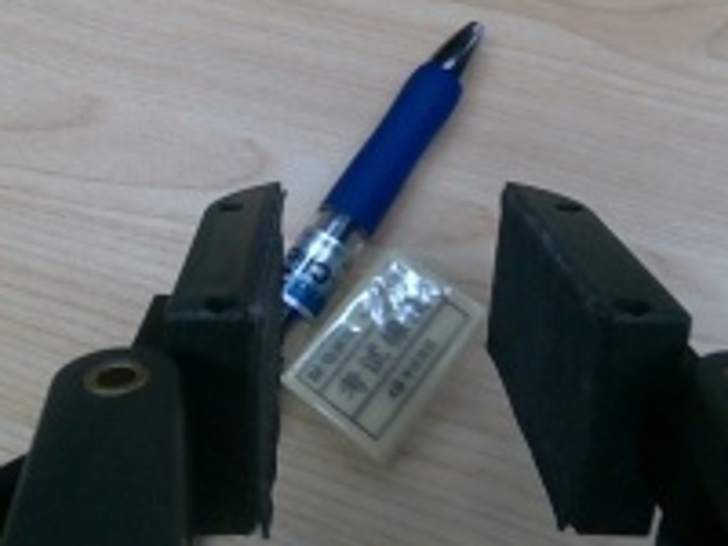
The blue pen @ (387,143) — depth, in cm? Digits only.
15.6
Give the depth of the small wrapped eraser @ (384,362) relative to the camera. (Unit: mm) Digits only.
138
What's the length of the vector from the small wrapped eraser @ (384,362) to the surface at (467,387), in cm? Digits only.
1.9
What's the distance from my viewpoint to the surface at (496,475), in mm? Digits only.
143
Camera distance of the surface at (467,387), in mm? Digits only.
148
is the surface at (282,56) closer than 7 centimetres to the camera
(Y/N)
N
